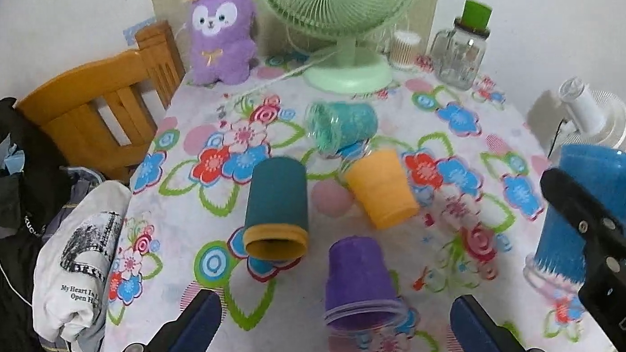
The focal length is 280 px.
Prompt: Considering the gripper fingers open to 0.03 m, is the dark teal cup near x=277, y=209 too wide to fit between them? Answer yes or no.
Response: yes

Prompt: To place the purple cup near x=358, y=282 at the purple plush toy, which direction across the image would it travel, left or right?
Response: left

Prompt: Measured from the camera, is the orange cup near x=381, y=187 closer or farther than the small container near x=404, y=49?
Response: closer

